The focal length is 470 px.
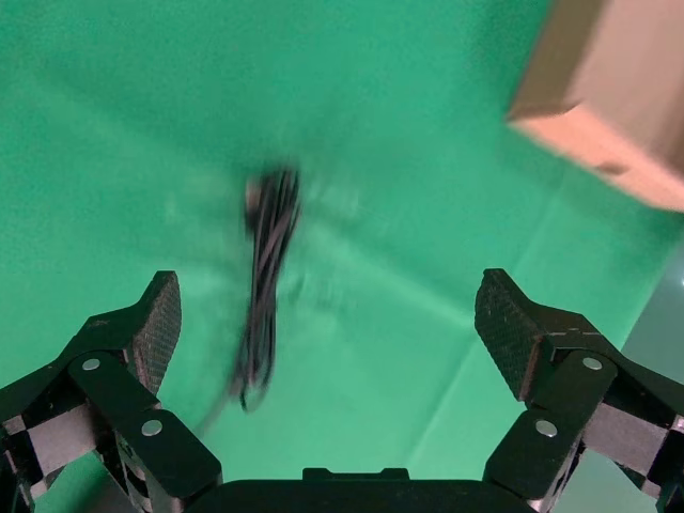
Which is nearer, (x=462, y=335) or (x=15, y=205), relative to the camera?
(x=15, y=205)

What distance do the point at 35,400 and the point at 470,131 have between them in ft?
0.989

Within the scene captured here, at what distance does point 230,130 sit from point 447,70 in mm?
148

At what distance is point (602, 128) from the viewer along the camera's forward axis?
0.305 metres

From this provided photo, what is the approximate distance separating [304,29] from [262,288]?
0.150m

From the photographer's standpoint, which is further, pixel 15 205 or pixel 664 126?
pixel 664 126

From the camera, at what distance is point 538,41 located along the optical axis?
0.333m

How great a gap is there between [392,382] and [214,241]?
166 mm

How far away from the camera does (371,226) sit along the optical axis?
305mm

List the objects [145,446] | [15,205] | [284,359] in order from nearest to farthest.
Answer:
[145,446]
[15,205]
[284,359]

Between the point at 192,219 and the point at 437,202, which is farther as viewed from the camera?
the point at 437,202

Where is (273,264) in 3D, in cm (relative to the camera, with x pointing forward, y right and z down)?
(27.7, -4.2, 0.5)

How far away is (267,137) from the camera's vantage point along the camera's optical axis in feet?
0.868

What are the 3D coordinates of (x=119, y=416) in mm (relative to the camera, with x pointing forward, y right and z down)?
(80, -40, 29)

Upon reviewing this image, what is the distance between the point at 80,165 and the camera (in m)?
0.226

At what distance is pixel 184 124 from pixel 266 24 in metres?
0.071

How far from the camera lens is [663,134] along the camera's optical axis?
0.399m

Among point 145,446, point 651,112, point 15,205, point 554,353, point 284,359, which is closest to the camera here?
point 145,446

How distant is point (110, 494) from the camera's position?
263 millimetres

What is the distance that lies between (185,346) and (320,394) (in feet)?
0.325

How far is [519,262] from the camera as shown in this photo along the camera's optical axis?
0.366m

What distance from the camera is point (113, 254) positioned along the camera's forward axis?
241 mm

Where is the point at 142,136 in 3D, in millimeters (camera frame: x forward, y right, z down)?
(236, -105, -63)
